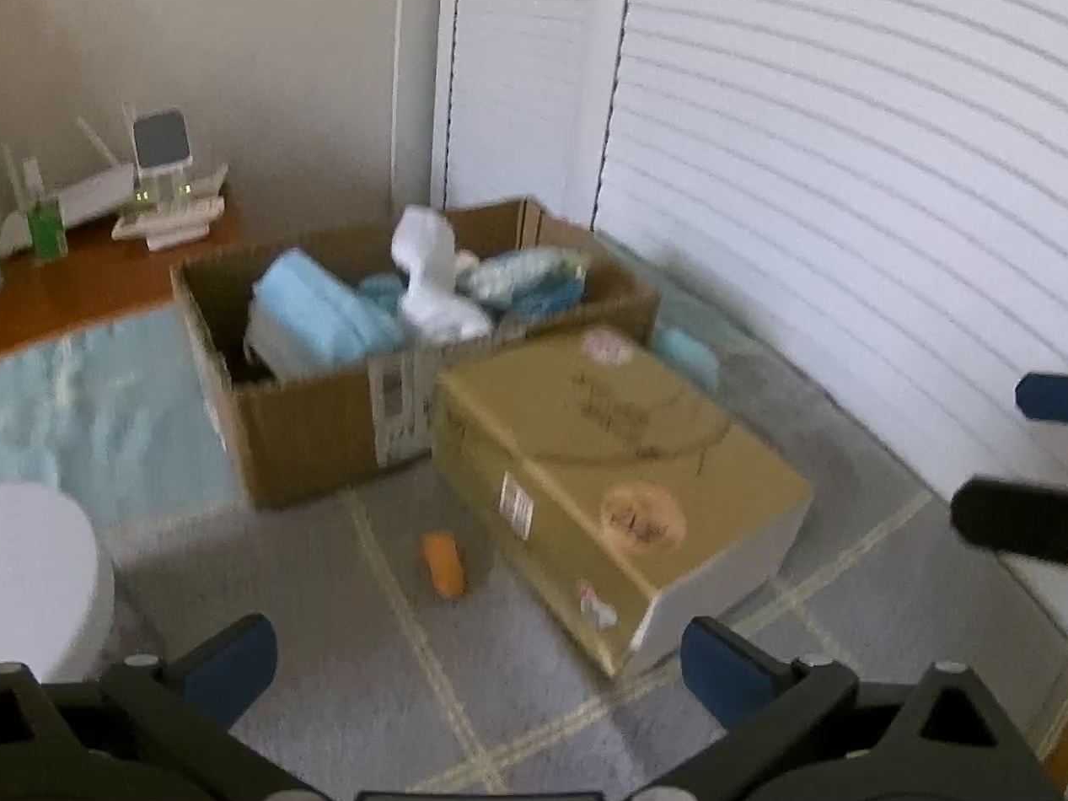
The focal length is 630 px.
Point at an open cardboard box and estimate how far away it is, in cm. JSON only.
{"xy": [317, 421], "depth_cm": 24.9}
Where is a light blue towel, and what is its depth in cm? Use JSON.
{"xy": [64, 421], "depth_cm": 30.8}
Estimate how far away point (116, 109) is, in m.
0.668
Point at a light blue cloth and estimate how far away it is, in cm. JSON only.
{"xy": [317, 320], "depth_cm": 28.0}
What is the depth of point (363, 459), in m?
0.277
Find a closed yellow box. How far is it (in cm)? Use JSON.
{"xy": [614, 481], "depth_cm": 21.3}
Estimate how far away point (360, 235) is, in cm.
34.5
